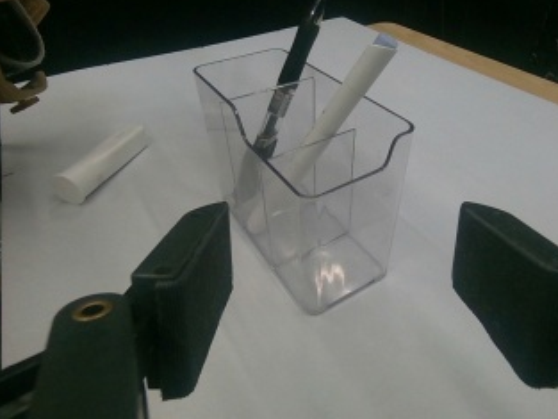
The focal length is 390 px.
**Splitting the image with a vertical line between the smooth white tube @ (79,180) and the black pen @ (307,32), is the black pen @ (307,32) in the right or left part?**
right

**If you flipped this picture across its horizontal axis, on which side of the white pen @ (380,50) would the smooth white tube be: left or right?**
left

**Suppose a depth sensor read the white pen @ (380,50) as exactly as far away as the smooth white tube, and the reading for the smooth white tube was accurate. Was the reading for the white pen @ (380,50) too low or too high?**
too high

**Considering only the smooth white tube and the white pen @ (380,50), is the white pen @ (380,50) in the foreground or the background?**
the foreground

